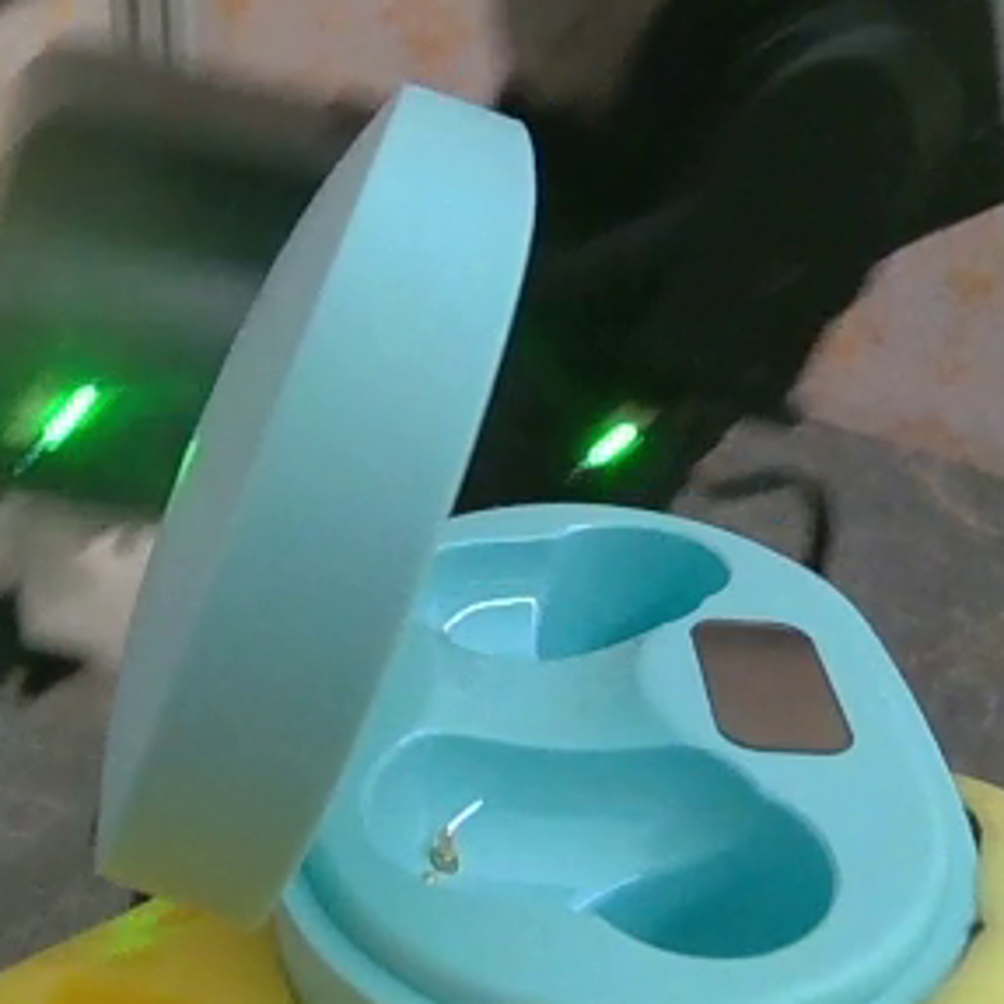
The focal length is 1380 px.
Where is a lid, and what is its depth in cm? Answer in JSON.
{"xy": [337, 435], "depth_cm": 6.6}
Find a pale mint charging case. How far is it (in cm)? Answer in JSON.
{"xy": [578, 795], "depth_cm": 8.2}
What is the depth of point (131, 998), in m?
0.074
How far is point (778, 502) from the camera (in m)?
0.710
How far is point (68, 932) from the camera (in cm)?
44.6
